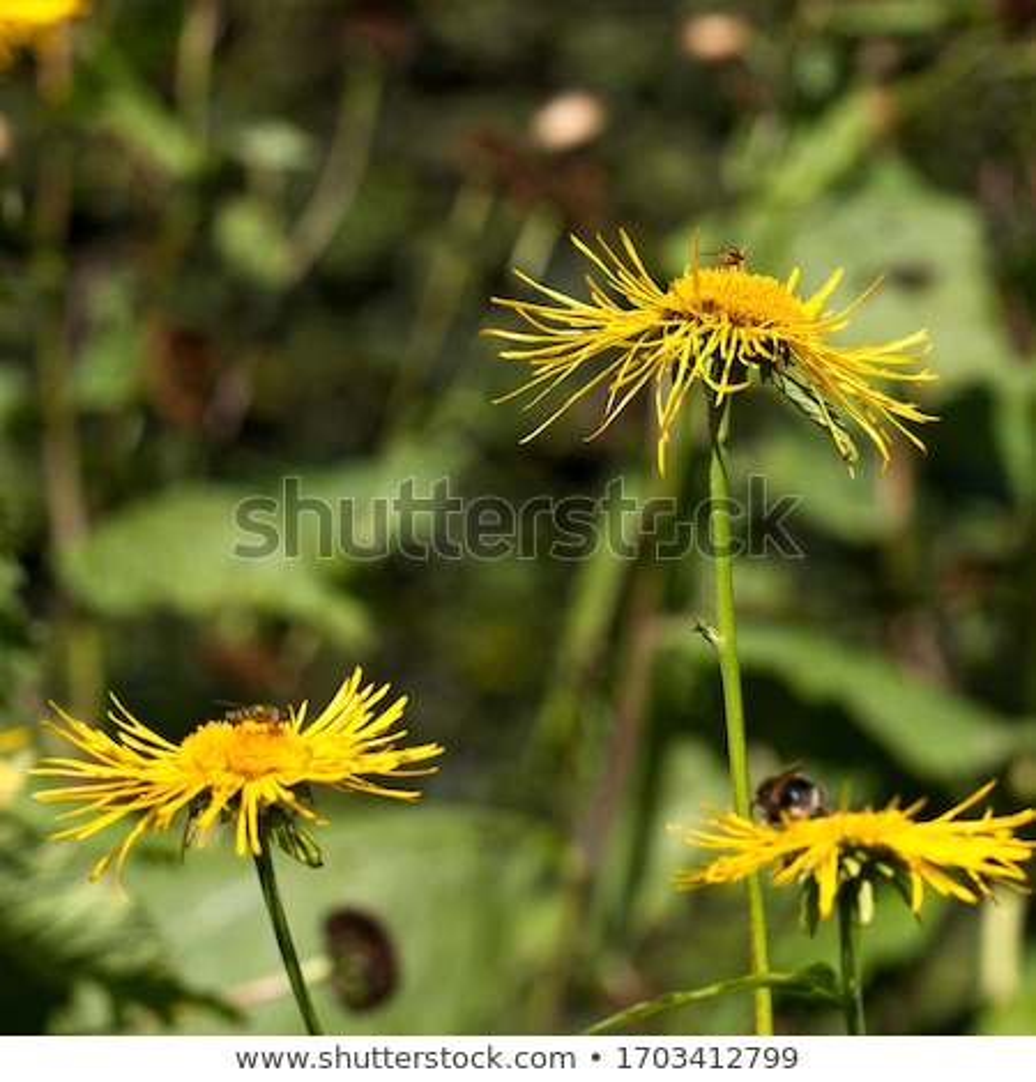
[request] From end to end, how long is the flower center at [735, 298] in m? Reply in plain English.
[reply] I make the flower center at [735, 298] about 0.025 m.
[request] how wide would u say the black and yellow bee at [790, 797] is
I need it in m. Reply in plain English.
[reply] 0.009 m or so.
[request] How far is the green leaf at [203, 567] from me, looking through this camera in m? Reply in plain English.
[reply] About 1.005 m from the camera.
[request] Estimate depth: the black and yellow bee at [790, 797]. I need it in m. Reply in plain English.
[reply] That's 0.506 m.
